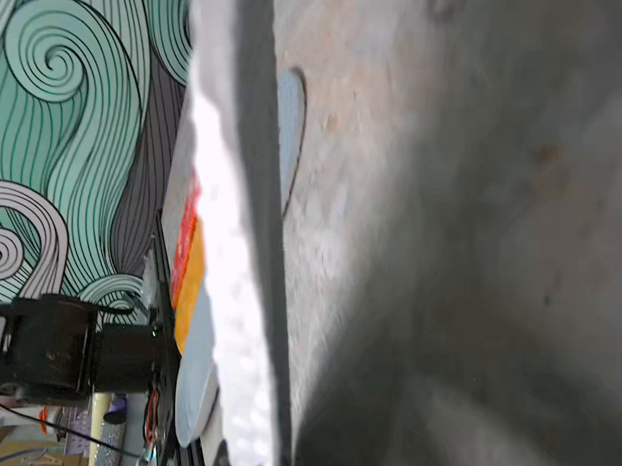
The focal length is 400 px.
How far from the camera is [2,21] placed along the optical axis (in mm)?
485

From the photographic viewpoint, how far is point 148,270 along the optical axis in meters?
0.62

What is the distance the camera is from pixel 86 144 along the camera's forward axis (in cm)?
59.9

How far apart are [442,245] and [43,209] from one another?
2.335 feet

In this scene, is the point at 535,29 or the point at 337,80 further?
the point at 337,80

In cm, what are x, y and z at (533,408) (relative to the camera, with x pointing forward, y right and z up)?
(7.7, 3.7, -2.8)

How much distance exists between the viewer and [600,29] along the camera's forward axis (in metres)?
0.07

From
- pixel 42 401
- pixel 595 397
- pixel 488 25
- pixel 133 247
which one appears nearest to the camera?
pixel 595 397

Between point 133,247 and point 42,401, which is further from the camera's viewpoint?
point 133,247

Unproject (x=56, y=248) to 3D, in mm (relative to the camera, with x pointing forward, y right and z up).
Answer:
(653, -456, -27)

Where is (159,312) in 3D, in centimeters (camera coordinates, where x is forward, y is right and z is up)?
(45.6, -18.1, -8.7)

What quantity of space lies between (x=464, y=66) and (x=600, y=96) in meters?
0.03

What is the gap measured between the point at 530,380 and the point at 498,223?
0.03m

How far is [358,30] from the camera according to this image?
140mm

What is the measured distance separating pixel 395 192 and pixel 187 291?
26.7cm

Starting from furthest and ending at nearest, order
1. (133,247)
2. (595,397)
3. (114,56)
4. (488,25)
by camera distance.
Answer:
(133,247) → (114,56) → (488,25) → (595,397)

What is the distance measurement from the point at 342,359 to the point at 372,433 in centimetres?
2.0

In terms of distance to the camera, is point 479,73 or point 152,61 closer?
point 479,73

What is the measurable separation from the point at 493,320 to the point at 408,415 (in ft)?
0.10

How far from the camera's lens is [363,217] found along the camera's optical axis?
0.12 meters

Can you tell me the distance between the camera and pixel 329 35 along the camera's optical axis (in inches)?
6.28

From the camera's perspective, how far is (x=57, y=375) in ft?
1.09

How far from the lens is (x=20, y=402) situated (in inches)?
13.31
